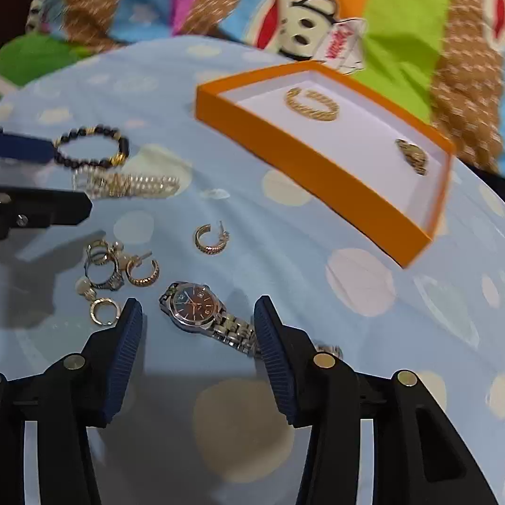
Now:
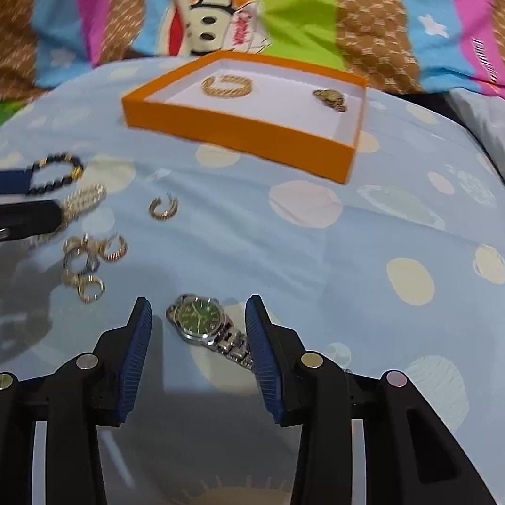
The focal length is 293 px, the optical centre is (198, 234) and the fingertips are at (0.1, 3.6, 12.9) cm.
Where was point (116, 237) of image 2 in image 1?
[149, 258]
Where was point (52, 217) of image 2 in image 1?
[79, 211]
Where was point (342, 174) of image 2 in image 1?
[407, 259]
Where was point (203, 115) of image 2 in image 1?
[279, 136]
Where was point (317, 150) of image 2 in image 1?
[392, 224]
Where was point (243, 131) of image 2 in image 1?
[318, 170]
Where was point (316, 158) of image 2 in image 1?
[387, 232]
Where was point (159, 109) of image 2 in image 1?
[234, 112]
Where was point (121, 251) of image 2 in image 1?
[151, 277]
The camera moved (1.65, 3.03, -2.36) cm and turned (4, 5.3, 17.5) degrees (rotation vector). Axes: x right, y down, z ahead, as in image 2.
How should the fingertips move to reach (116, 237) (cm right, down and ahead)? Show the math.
Match in image 1: (149, 258)
Lens distortion: small
Without the rotation = (149, 258) rotated by (-4, -5.3, -17.5) degrees = (133, 297)
Disparity in y = 297 - 237 = 60 px
Pixels from centre = 297 - 234 = 63 px
Depth = (focal length * move down - pixels from centre * move ahead) / disparity = (293 * 3.03 - 63 * (-2.36)) / 60 = (887.79 - (-148.68)) / 60 = 1036.47 / 60 = 17.3 cm
Right of the camera ≈ -5.0 cm
Down from the camera ≈ 0.2 cm
From the fingertips = (right, down, depth) - fingertips = (-5.0, 0.2, 17.3) - (0.1, 3.6, 12.9) = (-5.1, -3.4, 4.4) cm
Between the fingers? no
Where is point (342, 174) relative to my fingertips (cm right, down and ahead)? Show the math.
Match in image 1: (407, 259)
Lens distortion: significant, but it mostly cancels in the depth
Without the rotation = (407, 259) rotated by (-4, -5.3, -17.5) degrees = (370, 221)
Disparity in y = 221 - 174 = 47 px
Pixels from centre = 221 - 234 = -13 px
Depth = (focal length * move down - pixels from centre * move ahead) / disparity = (293 * 3.03 - (-13) * (-2.36)) / 47 = (887.79 - 30.68) / 47 = 857.11 / 47 = 18.2 cm
Right of the camera ≈ 10.0 cm
Down from the camera ≈ -4.1 cm
From the fingertips = (right, down, depth) - fingertips = (10.0, -4.1, 18.2) - (0.1, 3.6, 12.9) = (9.9, -7.7, 5.3) cm
Between the fingers? no
